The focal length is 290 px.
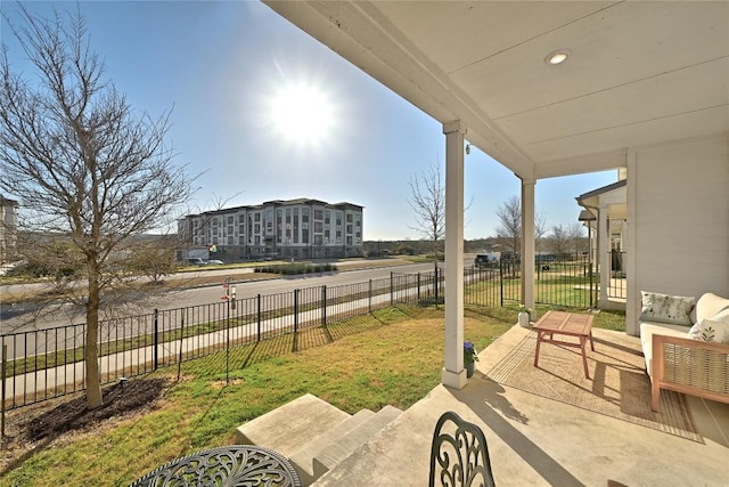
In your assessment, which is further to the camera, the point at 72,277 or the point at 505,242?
the point at 505,242

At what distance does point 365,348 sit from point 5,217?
4.89m

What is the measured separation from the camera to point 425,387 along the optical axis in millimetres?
3561

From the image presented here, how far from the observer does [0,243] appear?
304 centimetres

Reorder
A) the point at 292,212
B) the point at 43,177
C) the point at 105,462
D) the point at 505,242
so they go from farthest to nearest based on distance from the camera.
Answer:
1. the point at 292,212
2. the point at 505,242
3. the point at 43,177
4. the point at 105,462

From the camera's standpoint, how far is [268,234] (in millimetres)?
41562

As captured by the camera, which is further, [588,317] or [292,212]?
[292,212]

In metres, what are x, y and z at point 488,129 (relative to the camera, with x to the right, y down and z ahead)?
(1.61, -1.48, 3.71)

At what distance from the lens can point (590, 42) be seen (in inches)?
89.4

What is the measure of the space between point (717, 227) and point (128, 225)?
8.14 meters

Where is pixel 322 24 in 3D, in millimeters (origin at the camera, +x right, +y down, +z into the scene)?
(-269, -1417, 1850)

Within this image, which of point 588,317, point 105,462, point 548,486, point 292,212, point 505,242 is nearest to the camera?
point 548,486

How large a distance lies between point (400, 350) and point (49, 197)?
503 centimetres

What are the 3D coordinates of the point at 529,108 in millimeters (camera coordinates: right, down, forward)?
(1946, -1589, 3377)

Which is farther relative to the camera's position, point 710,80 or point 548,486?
point 710,80

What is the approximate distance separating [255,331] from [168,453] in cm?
401

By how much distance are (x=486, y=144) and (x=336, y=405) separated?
387 cm

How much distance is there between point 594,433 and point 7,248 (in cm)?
602

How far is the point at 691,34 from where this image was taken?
2.19 metres

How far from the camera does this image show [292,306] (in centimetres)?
952

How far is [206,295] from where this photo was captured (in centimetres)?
1145

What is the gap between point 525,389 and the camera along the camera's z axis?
3.16 meters

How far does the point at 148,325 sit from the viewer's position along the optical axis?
295 inches
